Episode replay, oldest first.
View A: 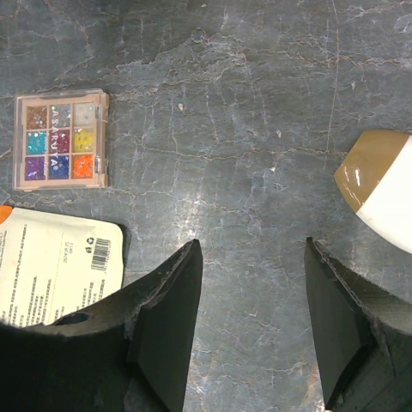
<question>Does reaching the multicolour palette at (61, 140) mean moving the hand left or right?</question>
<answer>left</answer>
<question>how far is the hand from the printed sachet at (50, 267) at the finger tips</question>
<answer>About 19.2 cm straight-line.</answer>
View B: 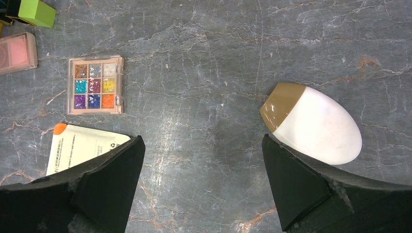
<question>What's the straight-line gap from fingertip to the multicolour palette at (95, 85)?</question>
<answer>It's 18.0 cm.</answer>
